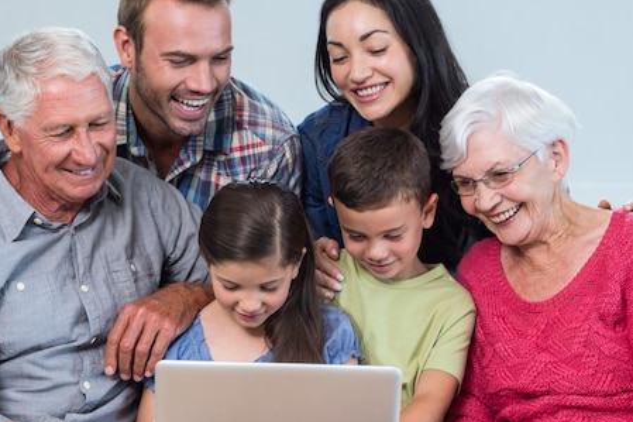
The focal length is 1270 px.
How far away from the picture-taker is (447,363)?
2.33 metres

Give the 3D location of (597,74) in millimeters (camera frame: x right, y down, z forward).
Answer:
(1141, -557, 5221)

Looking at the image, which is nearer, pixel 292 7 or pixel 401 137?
pixel 401 137

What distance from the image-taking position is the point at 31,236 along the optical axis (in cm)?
232

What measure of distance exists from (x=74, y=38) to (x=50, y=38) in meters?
0.05

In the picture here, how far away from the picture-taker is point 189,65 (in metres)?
2.69

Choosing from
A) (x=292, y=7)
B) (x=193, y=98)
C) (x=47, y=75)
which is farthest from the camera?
(x=292, y=7)

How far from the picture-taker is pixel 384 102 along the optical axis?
268cm

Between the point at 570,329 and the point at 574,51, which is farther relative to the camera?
the point at 574,51

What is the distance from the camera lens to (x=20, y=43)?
227cm

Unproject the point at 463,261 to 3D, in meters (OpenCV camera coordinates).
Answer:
(0.29, 0.10, 2.51)

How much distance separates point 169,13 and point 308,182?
49 centimetres

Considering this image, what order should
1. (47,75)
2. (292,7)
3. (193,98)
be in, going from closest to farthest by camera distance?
(47,75)
(193,98)
(292,7)

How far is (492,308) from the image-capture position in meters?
2.38

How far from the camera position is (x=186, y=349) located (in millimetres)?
2315

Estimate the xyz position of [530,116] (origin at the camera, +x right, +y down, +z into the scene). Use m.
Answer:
(0.38, -0.17, 2.29)

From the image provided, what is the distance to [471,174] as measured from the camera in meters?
2.30

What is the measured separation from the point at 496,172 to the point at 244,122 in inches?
29.9

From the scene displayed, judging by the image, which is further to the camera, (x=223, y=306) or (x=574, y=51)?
(x=574, y=51)

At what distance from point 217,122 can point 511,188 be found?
32.0 inches

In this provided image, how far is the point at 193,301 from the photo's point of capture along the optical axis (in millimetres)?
2357

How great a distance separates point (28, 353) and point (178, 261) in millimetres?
372

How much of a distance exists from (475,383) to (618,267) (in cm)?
34
